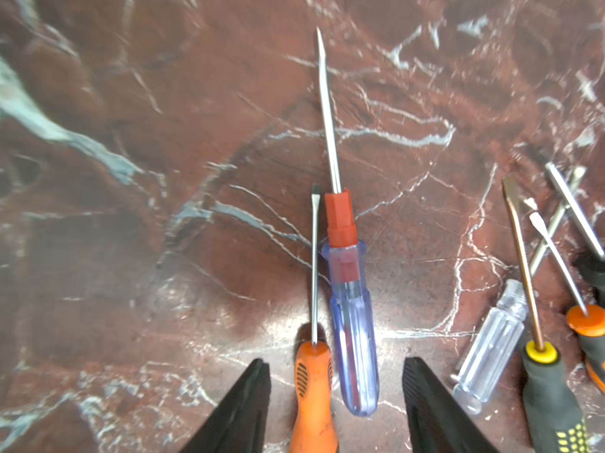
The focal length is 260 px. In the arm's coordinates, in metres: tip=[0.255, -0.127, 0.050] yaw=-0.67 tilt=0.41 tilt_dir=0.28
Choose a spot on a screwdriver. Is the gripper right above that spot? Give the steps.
Screwdriver: pixel (350, 304)
Going straight down, the gripper lands at: (318, 317)
Offset right in the picture ≈ 0.013 m
Offset up in the picture ≈ 0.011 m
Picture right, in the arm's axes = (cos(yaw), sin(yaw)) = (cos(-0.67), sin(-0.67)) = (0.784, -0.621)
Picture up, in the arm's axes = (-sin(yaw), cos(yaw)) = (0.621, 0.784)
Move = offset right × picture right + offset up × picture up = 0.013 × (0.784, -0.621) + 0.011 × (0.621, 0.784) = (0.017, 0.001) m
New position = tip + move = (0.255, -0.127) + (0.017, 0.001) = (0.272, -0.126) m
Length of the move = √(0.017² + 0.001²) = 0.017 m
Lined up (within 0.02 m)? 0.017 < 0.02, so yes
